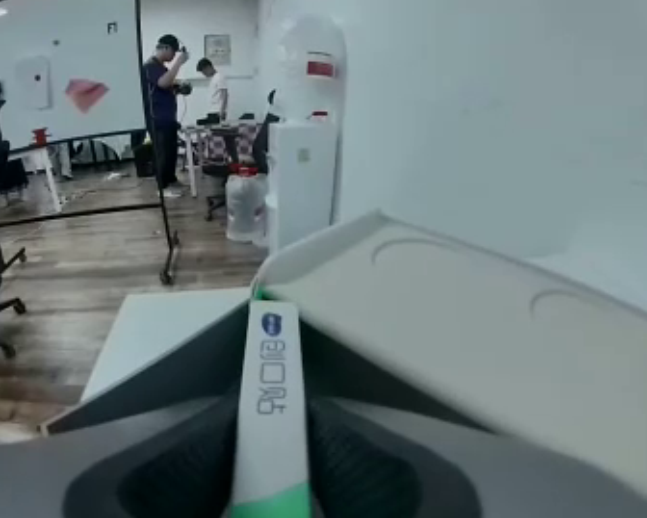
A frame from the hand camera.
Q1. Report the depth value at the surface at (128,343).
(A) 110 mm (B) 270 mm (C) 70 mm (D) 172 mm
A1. (D)

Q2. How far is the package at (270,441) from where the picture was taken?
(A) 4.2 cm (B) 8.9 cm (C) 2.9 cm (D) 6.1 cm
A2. (B)

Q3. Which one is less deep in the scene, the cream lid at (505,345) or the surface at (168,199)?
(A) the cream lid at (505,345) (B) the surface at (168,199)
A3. (A)

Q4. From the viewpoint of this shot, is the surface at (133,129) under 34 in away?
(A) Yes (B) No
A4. (B)

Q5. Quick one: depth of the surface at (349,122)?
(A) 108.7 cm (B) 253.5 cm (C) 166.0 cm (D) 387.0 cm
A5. (A)

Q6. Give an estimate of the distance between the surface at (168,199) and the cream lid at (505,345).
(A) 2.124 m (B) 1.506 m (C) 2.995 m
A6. (C)

